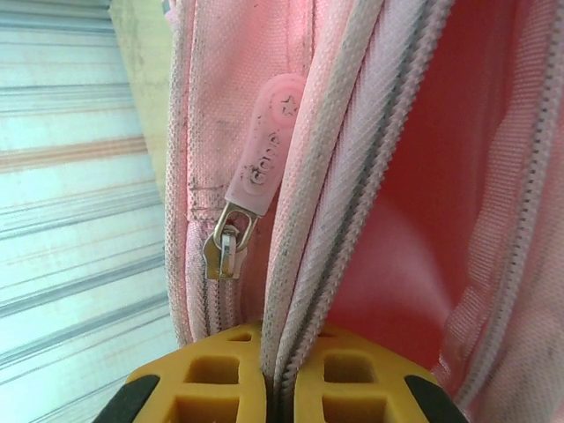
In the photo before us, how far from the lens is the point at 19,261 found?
0.531 metres

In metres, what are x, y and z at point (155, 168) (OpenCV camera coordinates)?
(-0.216, -0.071, 0.602)

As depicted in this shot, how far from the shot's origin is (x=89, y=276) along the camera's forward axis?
1.910 feet

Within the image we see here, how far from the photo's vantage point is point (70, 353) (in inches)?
21.96

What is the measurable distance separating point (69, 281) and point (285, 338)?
61.2 centimetres

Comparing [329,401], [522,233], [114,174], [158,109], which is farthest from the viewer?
[114,174]

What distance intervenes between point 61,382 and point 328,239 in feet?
2.147

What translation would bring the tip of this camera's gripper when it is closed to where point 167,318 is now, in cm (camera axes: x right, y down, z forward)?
(-21.1, 17.1, 55.4)

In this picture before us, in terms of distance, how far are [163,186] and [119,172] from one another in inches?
3.55

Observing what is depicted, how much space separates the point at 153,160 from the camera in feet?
1.966

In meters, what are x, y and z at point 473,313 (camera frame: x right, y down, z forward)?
(0.059, 0.032, 0.106)

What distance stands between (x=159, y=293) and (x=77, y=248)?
0.162 meters

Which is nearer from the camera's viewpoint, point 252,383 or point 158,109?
point 252,383

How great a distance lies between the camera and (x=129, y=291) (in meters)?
0.616

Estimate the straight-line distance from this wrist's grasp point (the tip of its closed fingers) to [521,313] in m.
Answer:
0.067

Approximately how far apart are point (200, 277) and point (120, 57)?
685mm

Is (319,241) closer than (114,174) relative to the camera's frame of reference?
Yes

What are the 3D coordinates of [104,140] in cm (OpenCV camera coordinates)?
(-31.2, -12.3, 61.4)

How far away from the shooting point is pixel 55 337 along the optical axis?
54.7cm

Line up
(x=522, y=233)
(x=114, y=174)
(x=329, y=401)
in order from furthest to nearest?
(x=114, y=174) → (x=522, y=233) → (x=329, y=401)

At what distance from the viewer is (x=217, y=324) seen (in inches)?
3.61

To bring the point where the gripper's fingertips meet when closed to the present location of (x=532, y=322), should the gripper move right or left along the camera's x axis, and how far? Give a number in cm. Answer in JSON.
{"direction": "right", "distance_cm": 6.8}

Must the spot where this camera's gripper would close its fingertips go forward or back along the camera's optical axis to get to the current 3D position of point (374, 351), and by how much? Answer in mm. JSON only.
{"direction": "back", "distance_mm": 23}

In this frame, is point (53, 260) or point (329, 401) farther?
point (53, 260)

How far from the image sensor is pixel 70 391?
1.818 ft

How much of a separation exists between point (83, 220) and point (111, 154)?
0.414ft

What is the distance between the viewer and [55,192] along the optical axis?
1.857 feet
